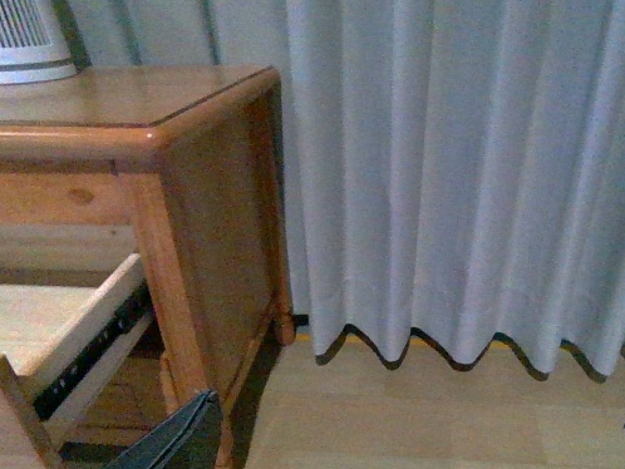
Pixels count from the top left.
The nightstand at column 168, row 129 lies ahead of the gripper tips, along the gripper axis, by 36.7 centimeters.
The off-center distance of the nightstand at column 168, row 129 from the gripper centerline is 19.2 centimeters to the left.
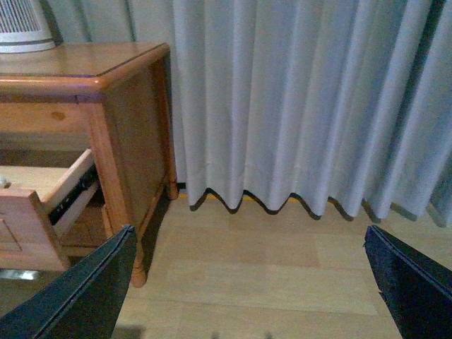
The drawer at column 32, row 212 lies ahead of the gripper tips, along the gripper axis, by 19.3 centimeters.
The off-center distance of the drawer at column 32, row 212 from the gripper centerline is 24.5 centimeters to the left.
